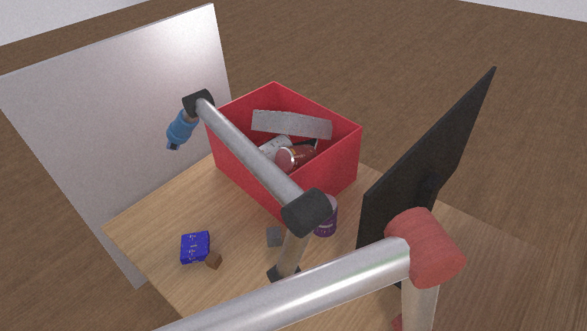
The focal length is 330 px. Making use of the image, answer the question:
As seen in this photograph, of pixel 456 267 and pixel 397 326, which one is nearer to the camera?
pixel 456 267

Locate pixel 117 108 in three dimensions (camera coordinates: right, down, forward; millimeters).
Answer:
(-606, -194, 1153)

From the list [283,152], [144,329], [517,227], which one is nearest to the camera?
[283,152]

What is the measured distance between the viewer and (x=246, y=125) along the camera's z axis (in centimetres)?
120.8

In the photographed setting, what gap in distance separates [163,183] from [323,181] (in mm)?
804

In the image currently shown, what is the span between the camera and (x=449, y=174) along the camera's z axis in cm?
92.6

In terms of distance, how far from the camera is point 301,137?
1242 millimetres

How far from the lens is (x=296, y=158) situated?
923 millimetres

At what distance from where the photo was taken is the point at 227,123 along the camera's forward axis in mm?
675

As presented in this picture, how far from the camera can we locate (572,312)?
20.60 inches

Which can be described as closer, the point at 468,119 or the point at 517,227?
the point at 468,119

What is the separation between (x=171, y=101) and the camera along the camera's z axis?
4.292ft

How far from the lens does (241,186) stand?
43.82 inches

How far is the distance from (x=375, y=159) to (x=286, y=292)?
1.903 m

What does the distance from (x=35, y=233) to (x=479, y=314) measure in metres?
2.161

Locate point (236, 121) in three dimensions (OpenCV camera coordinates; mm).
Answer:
(-199, -154, 1164)

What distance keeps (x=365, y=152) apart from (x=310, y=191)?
182.6cm
